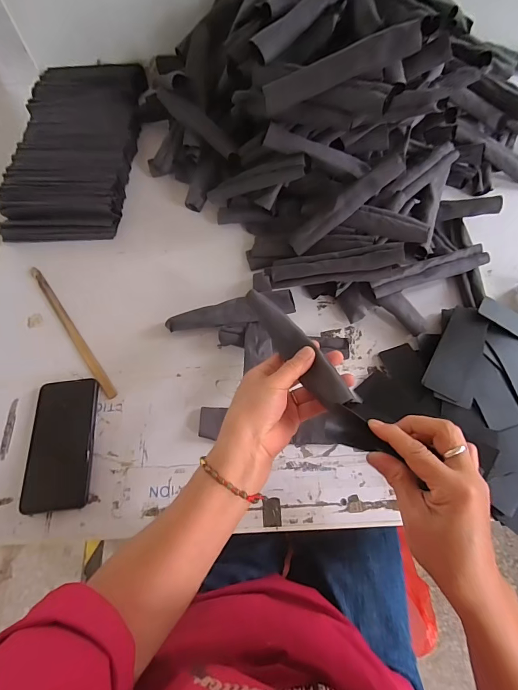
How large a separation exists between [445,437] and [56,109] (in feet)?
2.766

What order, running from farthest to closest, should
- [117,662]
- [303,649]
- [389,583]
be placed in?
[389,583] > [303,649] > [117,662]

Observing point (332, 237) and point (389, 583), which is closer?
point (389, 583)

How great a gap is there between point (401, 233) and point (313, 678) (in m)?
0.514

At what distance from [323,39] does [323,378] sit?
46.2cm

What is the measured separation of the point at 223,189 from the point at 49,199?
0.937ft

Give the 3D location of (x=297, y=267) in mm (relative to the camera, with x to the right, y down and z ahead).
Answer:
(57, -114, 536)

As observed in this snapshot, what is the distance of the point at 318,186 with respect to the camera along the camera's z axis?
572mm

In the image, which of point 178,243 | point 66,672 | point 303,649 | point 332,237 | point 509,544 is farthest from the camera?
point 509,544

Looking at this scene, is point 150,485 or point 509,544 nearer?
point 150,485

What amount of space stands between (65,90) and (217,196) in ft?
1.320

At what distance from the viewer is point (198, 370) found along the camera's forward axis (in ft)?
1.695

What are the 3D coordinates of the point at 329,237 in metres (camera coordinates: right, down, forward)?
(0.105, -0.159, 0.537)

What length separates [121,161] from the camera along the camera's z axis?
64.5 centimetres

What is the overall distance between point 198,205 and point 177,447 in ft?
1.334

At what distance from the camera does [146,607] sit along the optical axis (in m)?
0.296

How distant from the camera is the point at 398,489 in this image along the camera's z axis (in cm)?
30.1

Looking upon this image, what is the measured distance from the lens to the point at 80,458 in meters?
0.464

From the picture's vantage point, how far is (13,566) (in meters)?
1.107

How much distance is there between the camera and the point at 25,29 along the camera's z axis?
2.283ft

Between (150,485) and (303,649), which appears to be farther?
(150,485)

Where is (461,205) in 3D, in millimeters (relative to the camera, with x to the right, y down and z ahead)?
(317, -218, 568)

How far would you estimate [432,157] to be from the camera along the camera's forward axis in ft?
1.817
